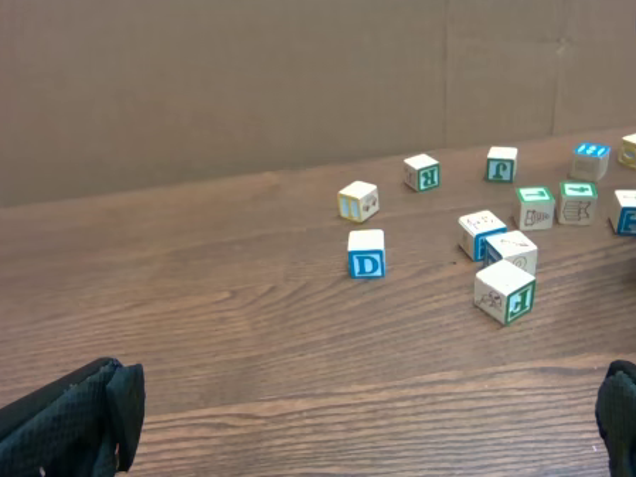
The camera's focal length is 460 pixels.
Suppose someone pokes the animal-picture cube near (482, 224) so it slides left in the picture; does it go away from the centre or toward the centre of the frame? toward the centre
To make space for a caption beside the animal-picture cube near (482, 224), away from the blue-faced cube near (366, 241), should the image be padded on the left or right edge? right
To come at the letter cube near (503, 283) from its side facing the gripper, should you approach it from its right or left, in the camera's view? left
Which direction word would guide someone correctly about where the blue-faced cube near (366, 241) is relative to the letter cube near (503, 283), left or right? left
